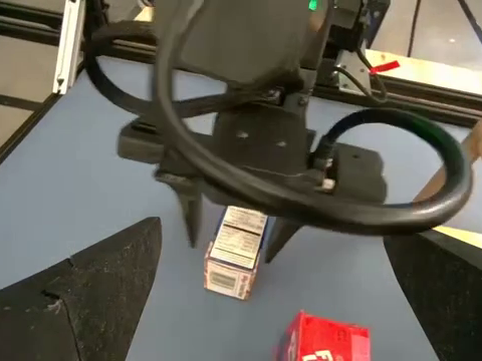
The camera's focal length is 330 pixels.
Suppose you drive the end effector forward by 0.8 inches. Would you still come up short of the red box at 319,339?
yes
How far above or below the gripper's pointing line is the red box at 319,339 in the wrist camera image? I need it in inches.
down: 3.8
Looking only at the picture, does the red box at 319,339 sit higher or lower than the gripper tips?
lower
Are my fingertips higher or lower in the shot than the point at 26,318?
higher
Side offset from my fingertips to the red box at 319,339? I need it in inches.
right: 1.2
